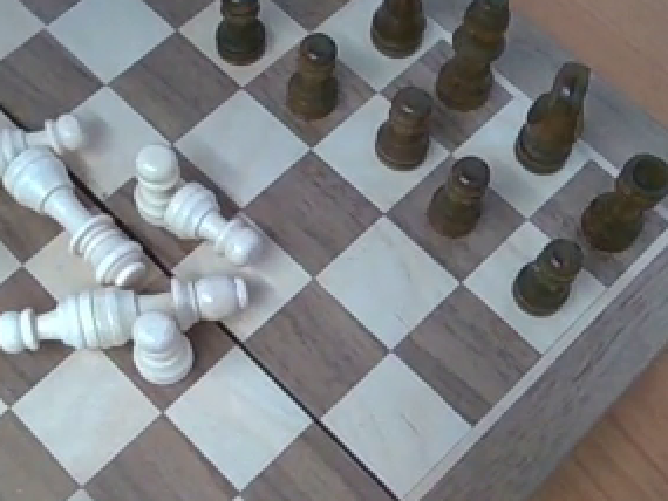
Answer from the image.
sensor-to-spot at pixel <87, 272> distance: 26.2 cm
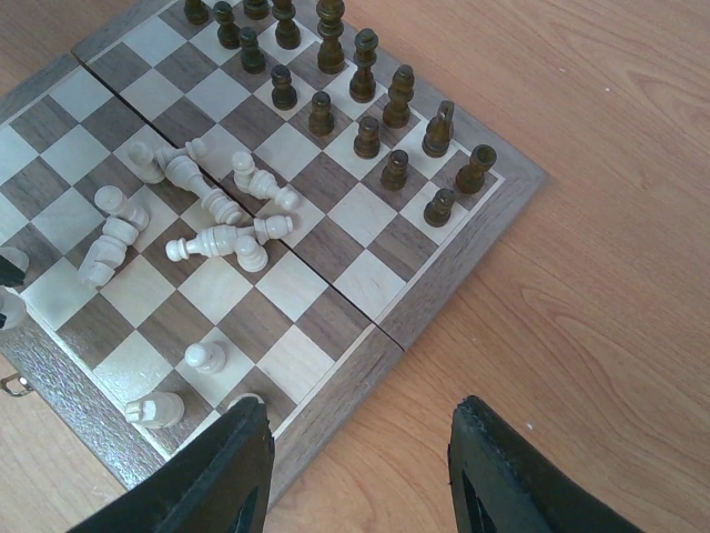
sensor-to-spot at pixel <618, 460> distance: 24.5 cm
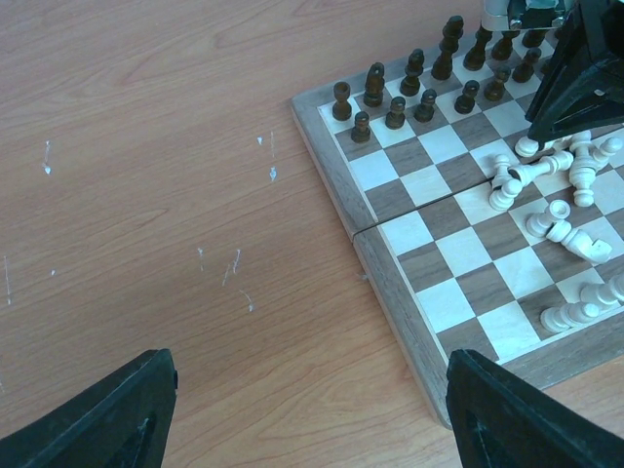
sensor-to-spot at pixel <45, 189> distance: 35.3 cm
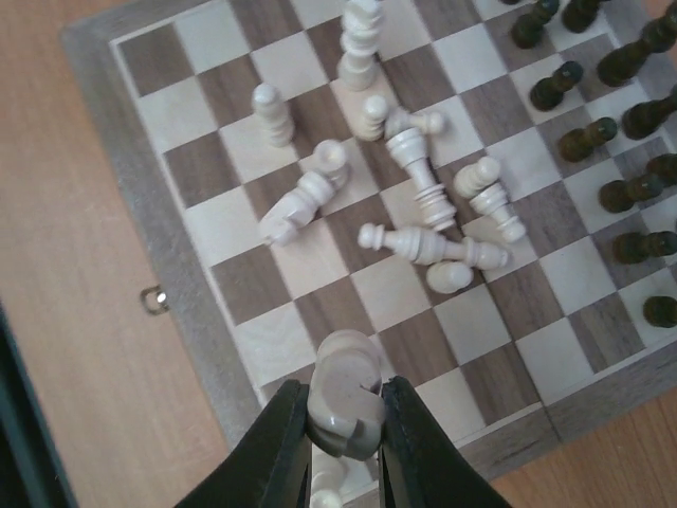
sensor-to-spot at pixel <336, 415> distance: 7.6 cm
